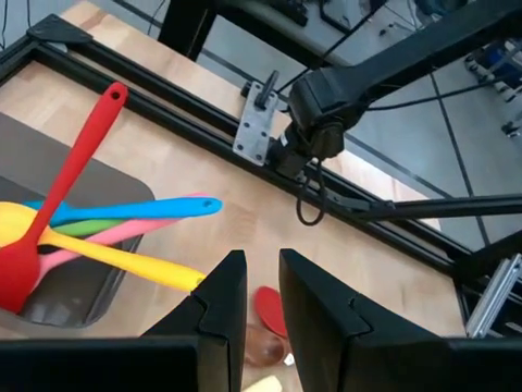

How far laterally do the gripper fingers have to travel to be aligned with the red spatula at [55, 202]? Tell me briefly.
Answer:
From here, 13.9 centimetres to the left.
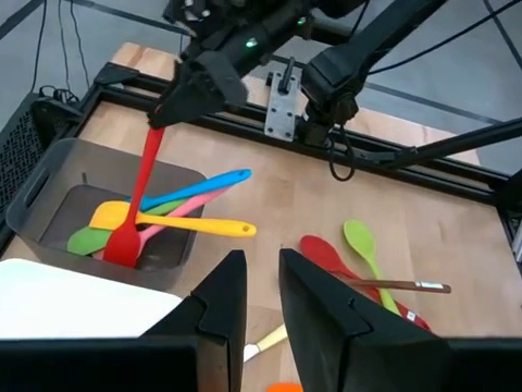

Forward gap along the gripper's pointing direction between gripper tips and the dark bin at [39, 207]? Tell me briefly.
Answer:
29.6 centimetres in the pointing direction.
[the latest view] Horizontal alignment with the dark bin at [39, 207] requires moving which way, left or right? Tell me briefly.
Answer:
My answer: left.
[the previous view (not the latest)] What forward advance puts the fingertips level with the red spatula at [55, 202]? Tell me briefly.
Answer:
Roughly 15.0 centimetres.
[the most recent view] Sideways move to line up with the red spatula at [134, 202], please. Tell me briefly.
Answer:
11.3 centimetres to the left, roughly.
